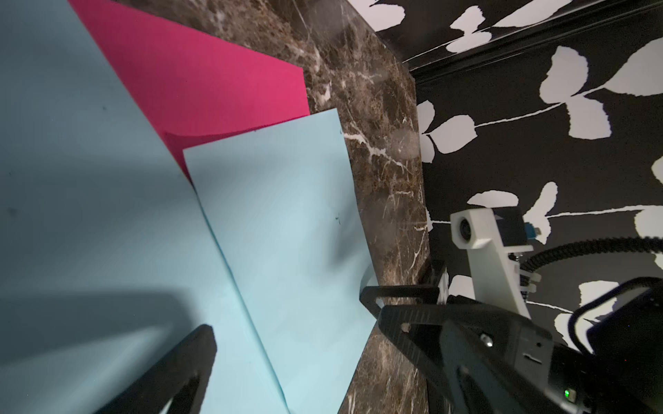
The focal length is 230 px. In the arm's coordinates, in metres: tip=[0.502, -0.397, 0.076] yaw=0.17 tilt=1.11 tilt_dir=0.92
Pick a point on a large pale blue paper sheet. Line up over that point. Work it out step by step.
Large pale blue paper sheet: at (272, 177)
Going straight down, the gripper lands at: (248, 314)
Error right in the picture ≈ 0.010 m
Error up in the picture ≈ 0.072 m
Picture right, in the arm's axes = (cos(yaw), sin(yaw)) = (cos(0.17), sin(0.17)) = (0.986, 0.169)
Picture up, in the arm's axes = (-sin(yaw), cos(yaw)) = (-0.169, 0.986)
Move = error right × picture right + error up × picture up = 0.010 × (0.986, 0.169) + 0.072 × (-0.169, 0.986) = (-0.002, 0.073) m
New position = tip + move = (0.502, -0.397) + (-0.002, 0.073) = (0.500, -0.324) m
Distance to move = √((-0.002)² + 0.073²) = 0.073 m
Lined up before moving (within 0.02 m)? 0.073 ≥ 0.02, so no
